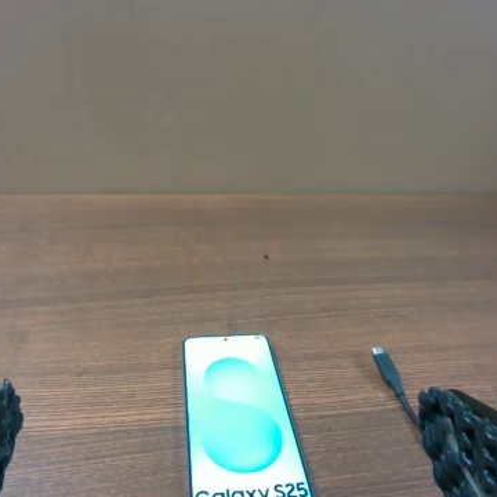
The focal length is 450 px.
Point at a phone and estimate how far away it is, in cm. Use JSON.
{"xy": [246, 456], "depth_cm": 26.7}
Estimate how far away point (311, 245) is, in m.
0.515
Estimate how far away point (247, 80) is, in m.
0.556
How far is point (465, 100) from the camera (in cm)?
60.9
